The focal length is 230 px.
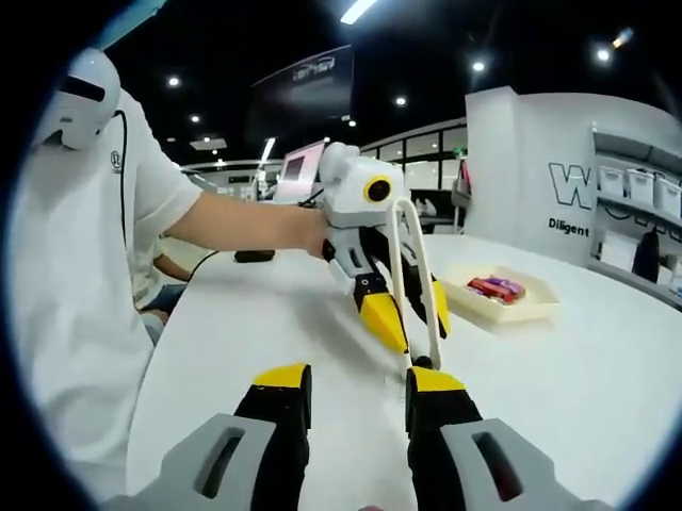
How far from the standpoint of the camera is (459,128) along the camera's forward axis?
2892mm

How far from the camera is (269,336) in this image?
0.688 ft

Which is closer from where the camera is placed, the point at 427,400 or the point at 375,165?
the point at 427,400

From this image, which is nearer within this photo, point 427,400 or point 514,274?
point 427,400

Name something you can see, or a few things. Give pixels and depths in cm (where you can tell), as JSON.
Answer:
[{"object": "tray", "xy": [512, 311], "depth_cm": 22.0}, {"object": "white shirt", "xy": [75, 266]}]

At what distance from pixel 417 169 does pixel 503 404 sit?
4408mm

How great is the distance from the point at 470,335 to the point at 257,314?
250mm

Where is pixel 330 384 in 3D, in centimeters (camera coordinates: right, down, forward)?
(-1.8, 9.0, 15.4)

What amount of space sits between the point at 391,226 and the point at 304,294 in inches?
7.96

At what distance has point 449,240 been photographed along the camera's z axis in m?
0.879

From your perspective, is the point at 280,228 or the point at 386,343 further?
the point at 280,228

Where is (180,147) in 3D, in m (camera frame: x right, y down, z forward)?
(-4.069, -2.782, 3.500)

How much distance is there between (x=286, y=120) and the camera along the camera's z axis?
0.740 m

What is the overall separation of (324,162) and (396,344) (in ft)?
0.565

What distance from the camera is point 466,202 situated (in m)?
2.392

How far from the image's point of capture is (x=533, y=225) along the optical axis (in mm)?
1822

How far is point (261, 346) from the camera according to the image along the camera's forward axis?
0.193m

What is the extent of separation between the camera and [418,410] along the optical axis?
0.069m
